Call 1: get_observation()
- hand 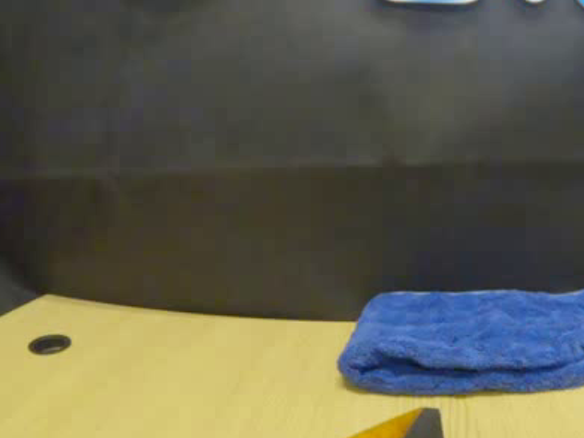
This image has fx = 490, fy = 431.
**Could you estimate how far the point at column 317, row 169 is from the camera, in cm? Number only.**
50.6

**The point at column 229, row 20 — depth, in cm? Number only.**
50.7

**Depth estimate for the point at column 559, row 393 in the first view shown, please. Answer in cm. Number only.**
31.0

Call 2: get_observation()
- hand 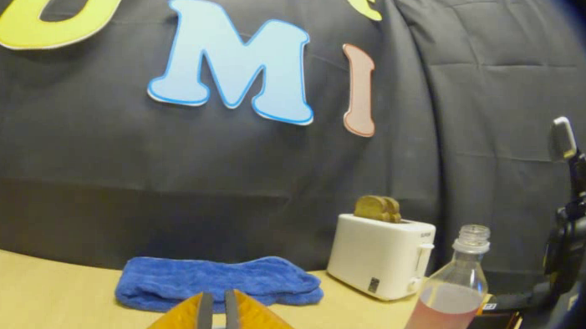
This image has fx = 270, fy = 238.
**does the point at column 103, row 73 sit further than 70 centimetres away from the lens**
no

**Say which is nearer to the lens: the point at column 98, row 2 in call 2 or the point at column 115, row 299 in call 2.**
point at column 115, row 299 in call 2

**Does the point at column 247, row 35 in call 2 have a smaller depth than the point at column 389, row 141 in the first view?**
no

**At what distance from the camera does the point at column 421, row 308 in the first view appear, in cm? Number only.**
47.2

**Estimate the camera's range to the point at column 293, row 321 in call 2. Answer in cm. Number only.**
34.7

